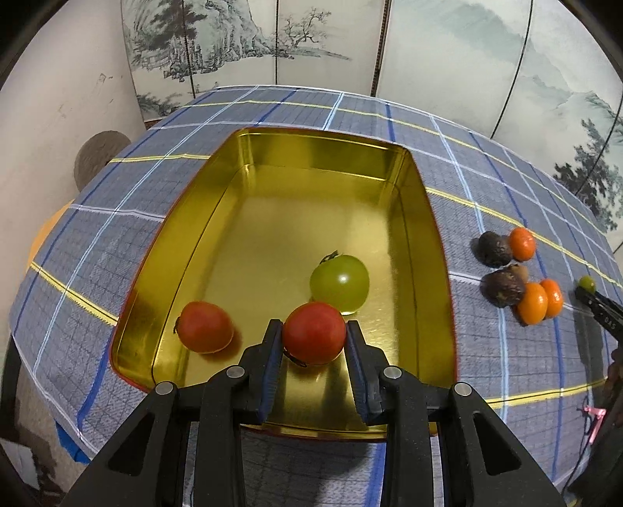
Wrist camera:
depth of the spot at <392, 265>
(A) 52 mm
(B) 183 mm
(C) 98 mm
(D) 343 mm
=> B
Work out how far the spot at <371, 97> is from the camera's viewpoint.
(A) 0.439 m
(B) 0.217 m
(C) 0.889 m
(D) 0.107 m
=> A
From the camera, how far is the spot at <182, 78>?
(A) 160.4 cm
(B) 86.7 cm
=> B
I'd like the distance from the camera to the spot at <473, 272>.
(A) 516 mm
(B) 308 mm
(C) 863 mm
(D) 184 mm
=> D
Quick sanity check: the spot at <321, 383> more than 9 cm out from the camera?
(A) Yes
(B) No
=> A
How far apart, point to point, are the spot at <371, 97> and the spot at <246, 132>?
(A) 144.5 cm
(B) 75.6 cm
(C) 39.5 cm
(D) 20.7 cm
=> C
